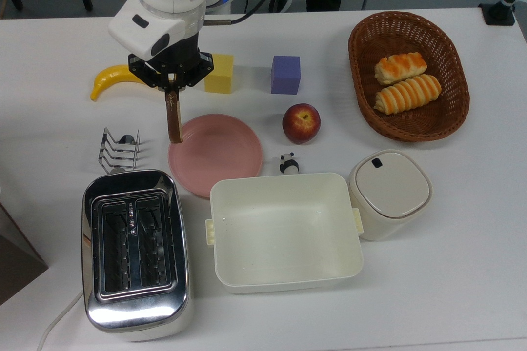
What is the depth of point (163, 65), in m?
0.643
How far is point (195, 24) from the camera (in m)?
0.557
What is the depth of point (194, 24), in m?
0.557
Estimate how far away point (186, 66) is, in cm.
66.3
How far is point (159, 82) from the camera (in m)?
0.698
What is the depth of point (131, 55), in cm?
65.5
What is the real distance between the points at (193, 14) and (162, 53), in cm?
8.4
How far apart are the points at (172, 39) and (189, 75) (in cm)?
15.2
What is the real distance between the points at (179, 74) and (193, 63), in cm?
2.8
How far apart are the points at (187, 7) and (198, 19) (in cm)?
3.2
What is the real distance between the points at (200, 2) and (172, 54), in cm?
9.0
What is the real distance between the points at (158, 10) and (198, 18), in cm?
5.5
